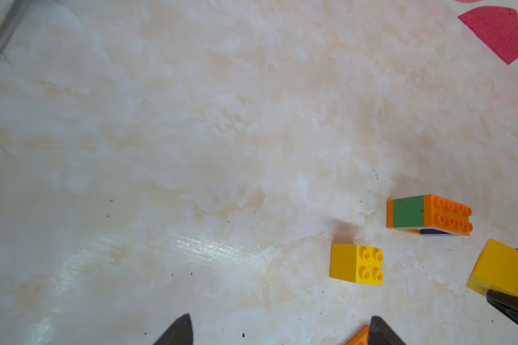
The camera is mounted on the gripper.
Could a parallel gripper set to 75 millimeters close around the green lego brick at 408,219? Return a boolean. true
